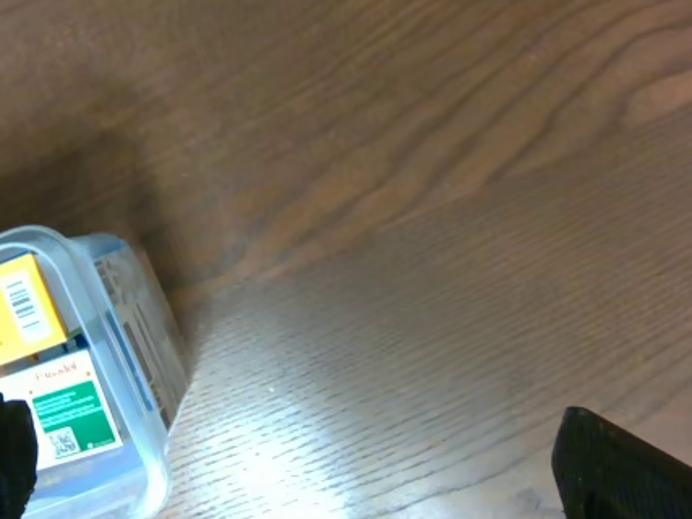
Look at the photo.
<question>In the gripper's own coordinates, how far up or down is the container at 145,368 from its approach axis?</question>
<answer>7.8 cm down</answer>
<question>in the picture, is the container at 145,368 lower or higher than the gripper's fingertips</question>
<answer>higher</answer>
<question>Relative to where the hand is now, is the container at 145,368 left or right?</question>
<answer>left</answer>
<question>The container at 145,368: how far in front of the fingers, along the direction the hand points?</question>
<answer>about 12.7 cm</answer>
